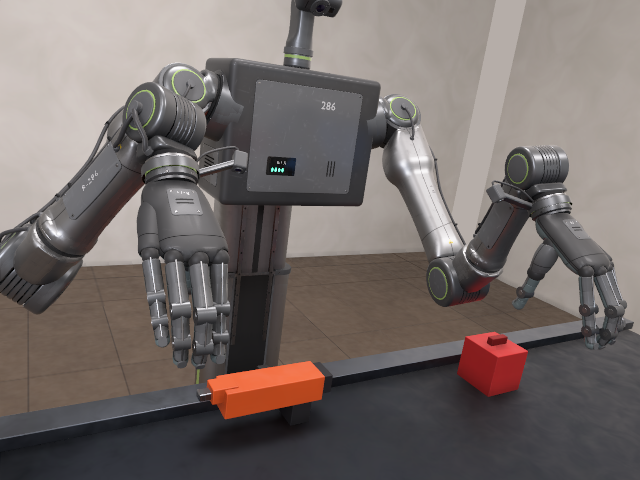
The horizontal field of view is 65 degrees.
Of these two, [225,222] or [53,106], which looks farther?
[53,106]

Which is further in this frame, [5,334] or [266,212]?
[5,334]

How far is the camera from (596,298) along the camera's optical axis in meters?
3.89

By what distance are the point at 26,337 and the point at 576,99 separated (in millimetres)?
4156

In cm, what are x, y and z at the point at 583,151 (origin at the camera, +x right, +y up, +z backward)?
(206.8, 69.5, -395.1)

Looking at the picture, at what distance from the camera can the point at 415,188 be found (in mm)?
1138

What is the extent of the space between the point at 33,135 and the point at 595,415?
11.399ft

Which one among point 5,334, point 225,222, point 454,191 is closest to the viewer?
point 225,222

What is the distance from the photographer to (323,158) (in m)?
1.12

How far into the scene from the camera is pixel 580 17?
3.95m

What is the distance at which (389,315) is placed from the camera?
3565 millimetres

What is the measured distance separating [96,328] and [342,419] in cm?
228.7

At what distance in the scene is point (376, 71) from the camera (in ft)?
14.38

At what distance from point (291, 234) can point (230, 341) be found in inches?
121.87

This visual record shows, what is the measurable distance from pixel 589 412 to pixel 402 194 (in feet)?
2.08

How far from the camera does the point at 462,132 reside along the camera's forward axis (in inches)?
199.66

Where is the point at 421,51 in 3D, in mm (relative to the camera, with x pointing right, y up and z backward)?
(917, 1702, -4546)

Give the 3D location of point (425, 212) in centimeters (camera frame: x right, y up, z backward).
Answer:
(23.3, 6.1, -111.3)

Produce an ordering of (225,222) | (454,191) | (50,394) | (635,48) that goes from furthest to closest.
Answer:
(454,191), (635,48), (50,394), (225,222)

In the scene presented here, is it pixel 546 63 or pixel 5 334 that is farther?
pixel 546 63

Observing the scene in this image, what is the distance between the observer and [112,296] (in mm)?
3271

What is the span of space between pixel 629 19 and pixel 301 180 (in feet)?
12.11

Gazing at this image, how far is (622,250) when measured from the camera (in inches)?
145.94
